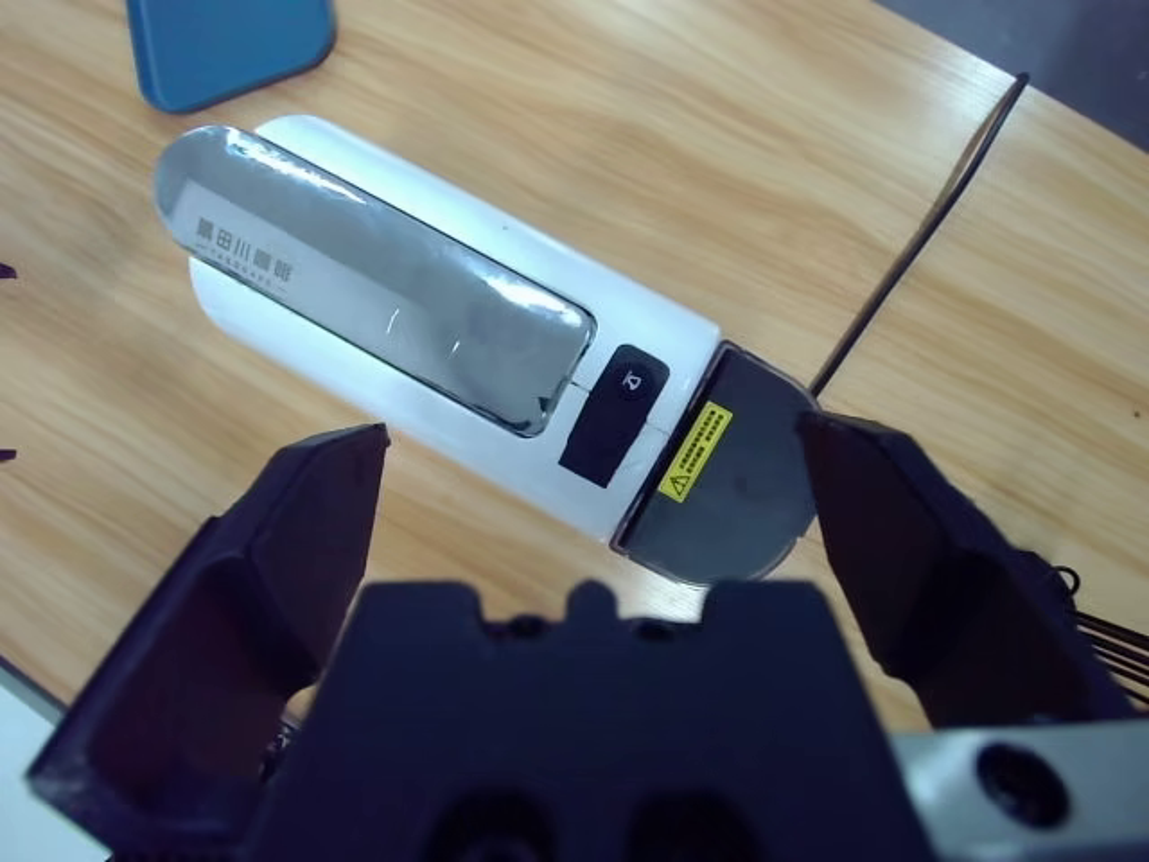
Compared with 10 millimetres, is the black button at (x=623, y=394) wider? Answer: yes
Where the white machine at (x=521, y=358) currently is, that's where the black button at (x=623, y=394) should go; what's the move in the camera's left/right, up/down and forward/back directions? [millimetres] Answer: left by 36 / up by 13 / forward by 0
